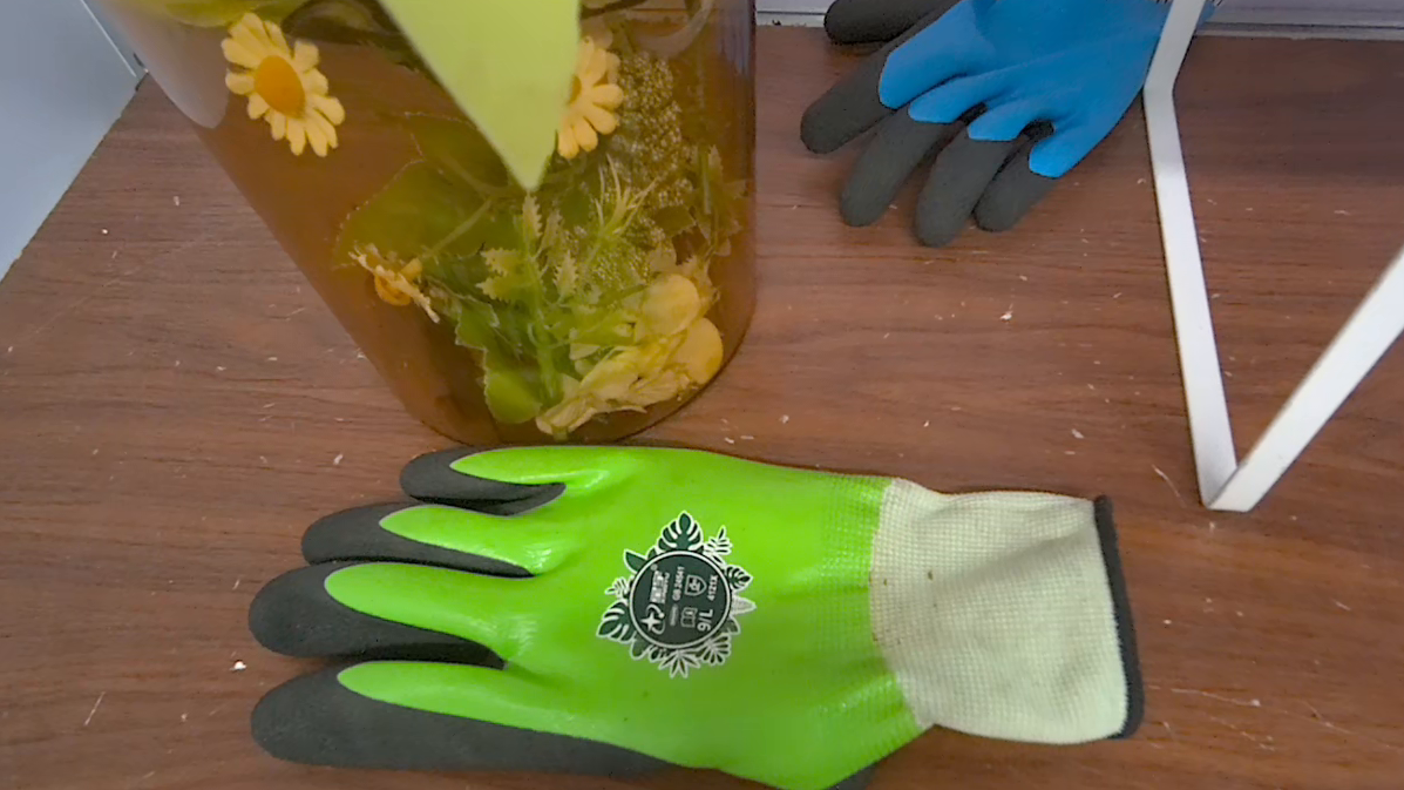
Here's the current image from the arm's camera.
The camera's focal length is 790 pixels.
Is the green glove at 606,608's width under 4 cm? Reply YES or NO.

NO

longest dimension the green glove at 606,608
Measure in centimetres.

23.9 cm

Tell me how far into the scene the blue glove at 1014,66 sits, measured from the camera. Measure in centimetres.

31.7 cm

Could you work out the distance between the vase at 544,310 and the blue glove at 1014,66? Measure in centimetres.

22.0 cm

